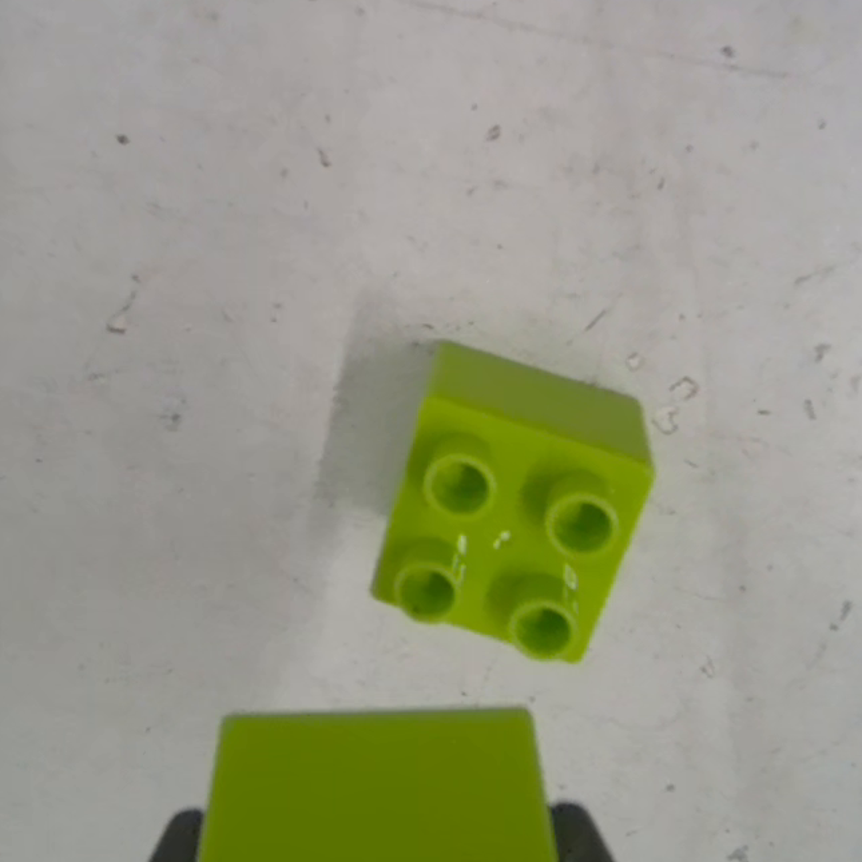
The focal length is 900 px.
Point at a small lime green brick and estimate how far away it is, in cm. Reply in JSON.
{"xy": [524, 491], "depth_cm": 10.9}
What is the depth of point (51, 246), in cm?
12.7
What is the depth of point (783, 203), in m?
0.112
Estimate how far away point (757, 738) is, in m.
0.142
